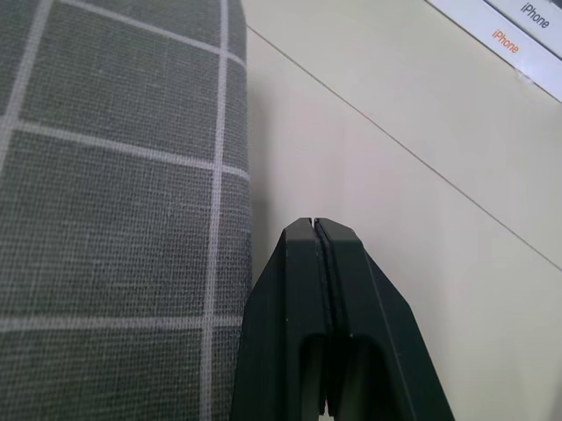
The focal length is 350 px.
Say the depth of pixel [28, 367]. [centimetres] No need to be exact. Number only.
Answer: 7
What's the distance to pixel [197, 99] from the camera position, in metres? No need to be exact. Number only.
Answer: 0.10
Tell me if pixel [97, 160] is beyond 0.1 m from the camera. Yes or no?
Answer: no
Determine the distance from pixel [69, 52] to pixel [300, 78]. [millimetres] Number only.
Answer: 124
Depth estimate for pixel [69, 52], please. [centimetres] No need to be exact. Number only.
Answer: 9
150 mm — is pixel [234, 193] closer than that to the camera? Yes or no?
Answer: yes
